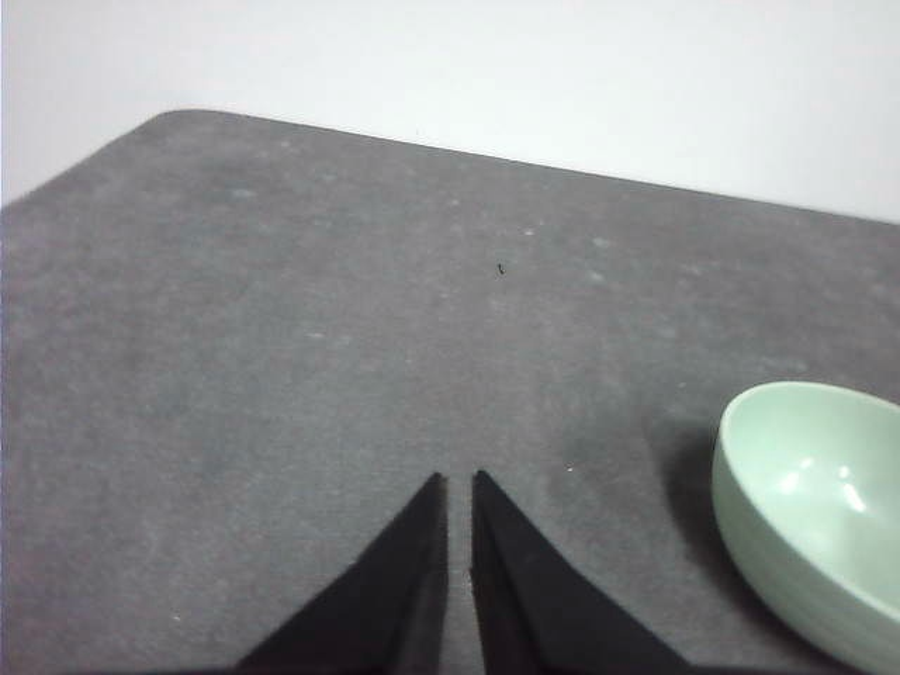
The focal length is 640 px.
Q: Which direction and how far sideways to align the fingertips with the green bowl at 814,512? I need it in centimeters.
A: right by 16.3
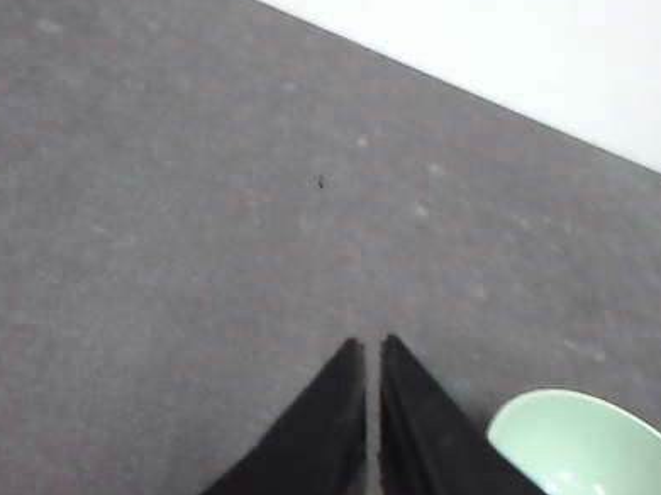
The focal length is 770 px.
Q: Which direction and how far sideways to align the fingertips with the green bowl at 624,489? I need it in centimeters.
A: right by 11.7
